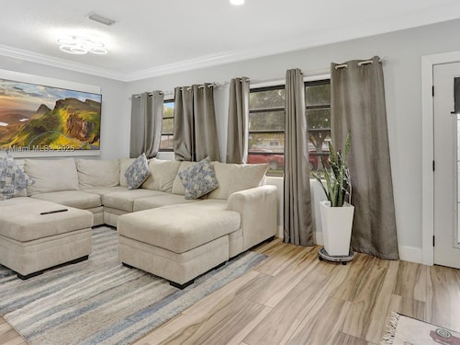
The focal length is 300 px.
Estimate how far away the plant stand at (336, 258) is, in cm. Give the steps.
Endpoints: (317, 253), (353, 259)
Real size ~ 35.9 cm
Size in pixels = sqrt((353 - 317)**2 + (259 - 253)**2) = 36 px
Depth = focal length * real size / size in pixels = 300 * 35.9 / 36 = 299.2 cm
